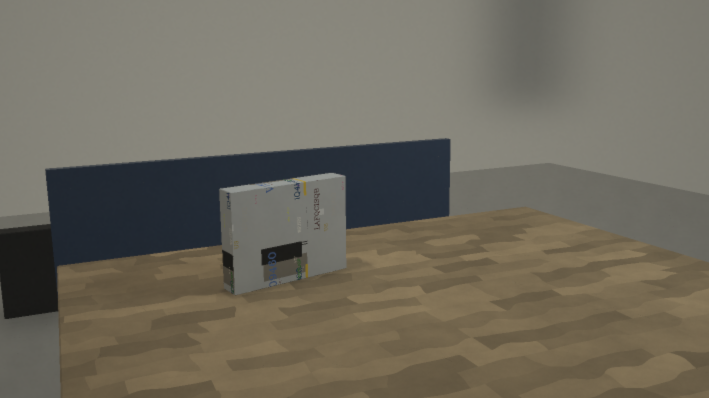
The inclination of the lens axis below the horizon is 13 degrees.
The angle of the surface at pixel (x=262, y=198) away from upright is 0 degrees.
